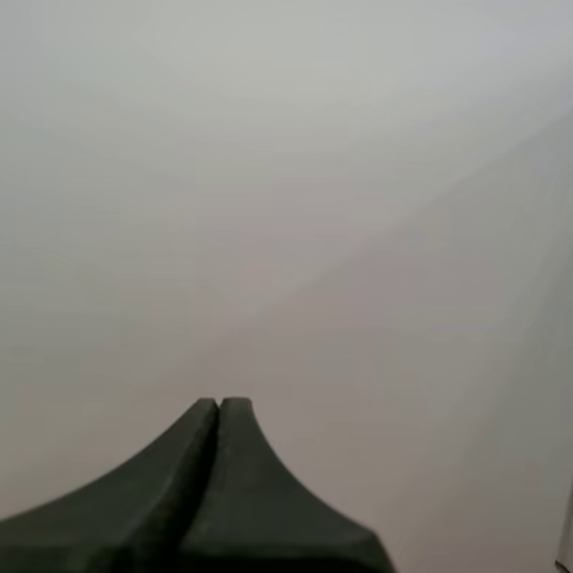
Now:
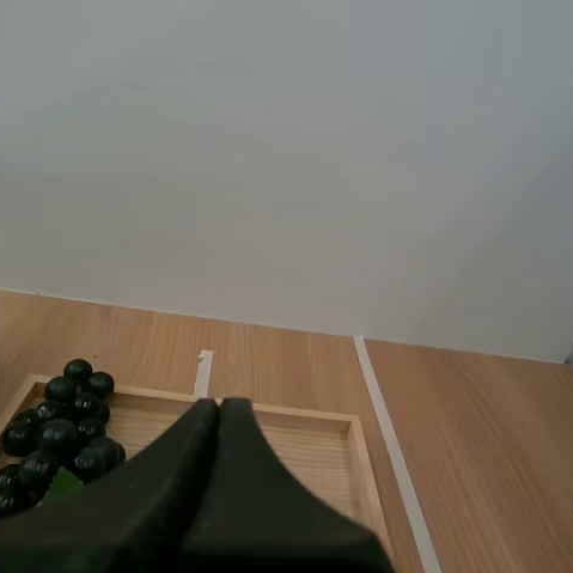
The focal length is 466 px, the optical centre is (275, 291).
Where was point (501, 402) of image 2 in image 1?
out of view
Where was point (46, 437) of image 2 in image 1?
out of view
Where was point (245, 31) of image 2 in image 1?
[215, 374]
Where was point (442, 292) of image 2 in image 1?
[415, 546]
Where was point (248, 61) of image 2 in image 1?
[219, 393]
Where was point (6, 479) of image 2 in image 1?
out of view
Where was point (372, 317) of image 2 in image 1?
out of view
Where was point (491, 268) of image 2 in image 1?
[453, 520]
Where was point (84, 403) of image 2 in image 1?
out of view
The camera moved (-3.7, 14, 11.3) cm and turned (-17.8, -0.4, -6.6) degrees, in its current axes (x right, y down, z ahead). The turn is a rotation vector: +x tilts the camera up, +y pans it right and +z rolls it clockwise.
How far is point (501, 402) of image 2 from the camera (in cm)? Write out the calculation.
Same point in image 1: out of view, so can't triangulate
Estimated depth ≈ 46.6 cm
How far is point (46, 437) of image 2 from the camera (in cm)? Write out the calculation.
Same point in image 1: out of view, so can't triangulate
Estimated depth ≈ 25.8 cm
